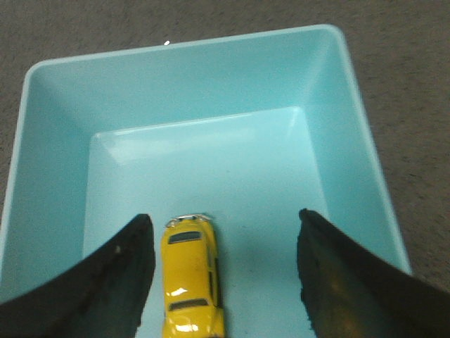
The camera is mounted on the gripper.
The vertical direction in the picture that takes the blue box at (242, 130) to the yellow beetle at (193, 311) is down.
to line up with the gripper, the blue box at (242, 130) should go in the frame to the left.
The sideways direction that takes the gripper away from the yellow beetle at (193, 311) is right.
